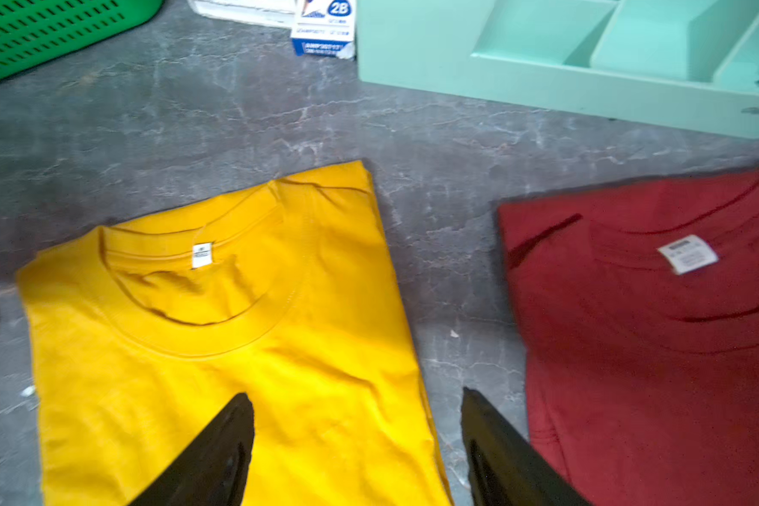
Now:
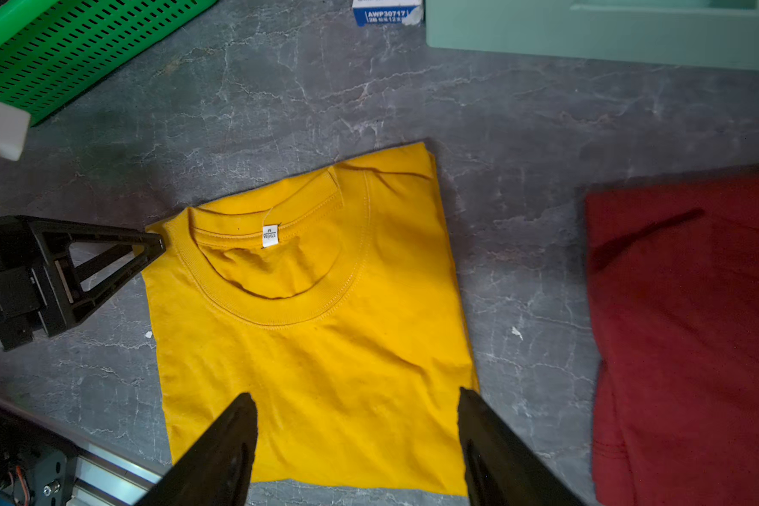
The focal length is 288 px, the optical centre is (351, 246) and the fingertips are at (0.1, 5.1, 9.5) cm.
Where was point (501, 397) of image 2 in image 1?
[446, 401]
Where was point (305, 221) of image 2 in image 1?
[243, 237]
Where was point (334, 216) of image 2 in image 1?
[275, 231]
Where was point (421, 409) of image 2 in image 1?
[372, 426]
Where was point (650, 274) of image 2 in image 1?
[552, 268]
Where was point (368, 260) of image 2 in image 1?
[312, 273]
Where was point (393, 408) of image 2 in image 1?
[343, 431]
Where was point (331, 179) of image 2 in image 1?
[272, 193]
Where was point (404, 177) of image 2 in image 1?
[345, 191]
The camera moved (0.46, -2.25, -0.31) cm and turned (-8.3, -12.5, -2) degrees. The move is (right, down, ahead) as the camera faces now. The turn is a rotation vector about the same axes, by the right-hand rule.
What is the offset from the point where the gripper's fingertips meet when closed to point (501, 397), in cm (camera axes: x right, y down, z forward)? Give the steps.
Match in image 1: (446, 401)
Lens distortion: small
Without the rotation = (446, 401) rotated by (8.3, 12.5, 2) degrees = (508, 367)
Disparity in y = 367 - 397 = -30 px
Pixels from centre = 367 - 246 = 121 px
Depth = (focal length * move down - pixels from centre * move ahead) / disparity = (288 * (-2.25) - 121 * (-0.31)) / (-30) = (-648 - (-37.51)) / (-30) = -610.49 / (-30) = 20.3 cm
Right of the camera ~ 10.6 cm
Down from the camera ~ 9.9 cm
From the fingertips = (right, down, depth) - fingertips = (10.6, 9.9, 20.3) - (0.1, 5.1, 9.5) = (10.5, 4.8, 10.8) cm
If I closed now, would that point be between the fingertips? no
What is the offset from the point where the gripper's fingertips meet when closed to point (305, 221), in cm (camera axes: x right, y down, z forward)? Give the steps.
Match in image 1: (243, 237)
Lens distortion: small
Without the rotation = (243, 237) rotated by (8.3, 12.5, 2) degrees = (310, 194)
Disparity in y = 194 - 221 = -27 px
Pixels from centre = 194 - 246 = -52 px
Depth = (focal length * move down - pixels from centre * move ahead) / disparity = (288 * (-2.25) - (-52) * (-0.31)) / (-27) = (-648 - 16.12) / (-27) = -664.12 / (-27) = 24.6 cm
Right of the camera = (x - centre x) * depth / focal length = (305 - 351) * 24.6 / 288 = -3.9 cm
Down from the camera = (y - centre y) * depth / focal length = (221 - 246) * 24.6 / 288 = -2.1 cm
From the fingertips = (right, down, depth) - fingertips = (-3.9, -2.1, 24.6) - (0.1, 5.1, 9.5) = (-4.0, -7.2, 15.1) cm
If I closed now, would that point be between the fingertips? no
